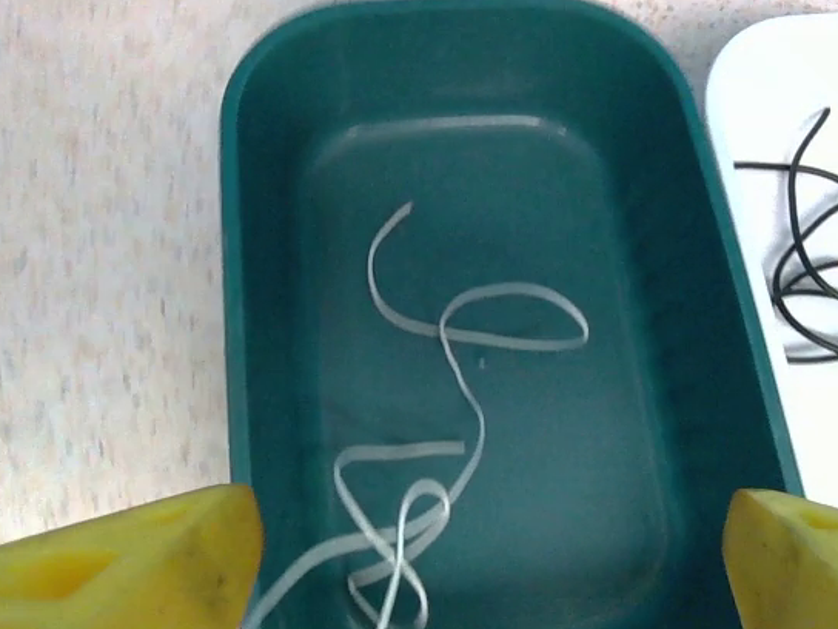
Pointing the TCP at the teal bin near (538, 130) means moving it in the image up.
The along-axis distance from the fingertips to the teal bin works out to 20.9 cm.
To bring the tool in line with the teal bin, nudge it right.
